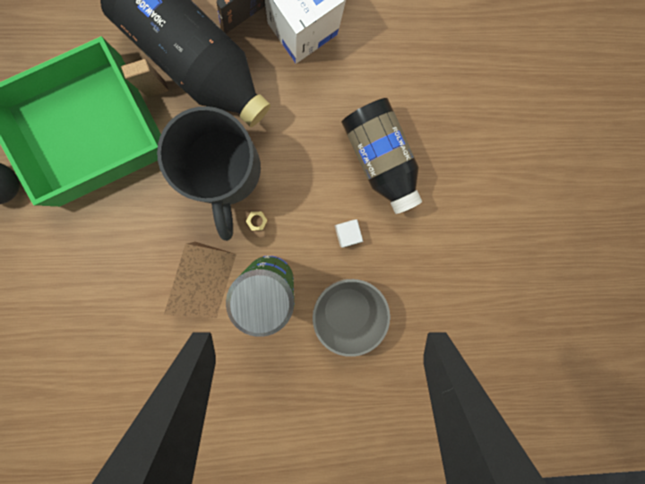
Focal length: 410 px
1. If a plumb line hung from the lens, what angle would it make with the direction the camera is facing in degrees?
~5 degrees.
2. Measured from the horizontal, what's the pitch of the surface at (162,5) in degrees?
~11 degrees.
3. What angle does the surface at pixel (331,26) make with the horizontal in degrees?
~90 degrees.
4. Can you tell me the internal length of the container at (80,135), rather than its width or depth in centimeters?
~12.0 centimetres.
